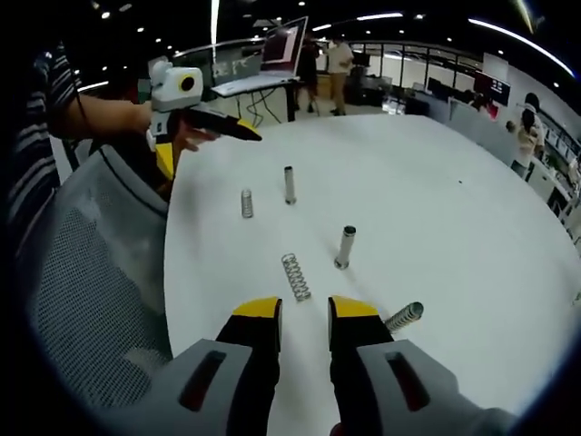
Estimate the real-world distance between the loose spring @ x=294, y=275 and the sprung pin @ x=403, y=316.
11.8cm or so.
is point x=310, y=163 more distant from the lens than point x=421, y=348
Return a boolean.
true
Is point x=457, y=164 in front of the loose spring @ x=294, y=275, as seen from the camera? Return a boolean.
false
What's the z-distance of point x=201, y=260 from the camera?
Its depth is about 21.4cm.
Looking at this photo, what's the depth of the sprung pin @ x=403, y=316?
Around 11.8cm.
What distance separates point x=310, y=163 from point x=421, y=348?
Around 35.8cm, point to point.
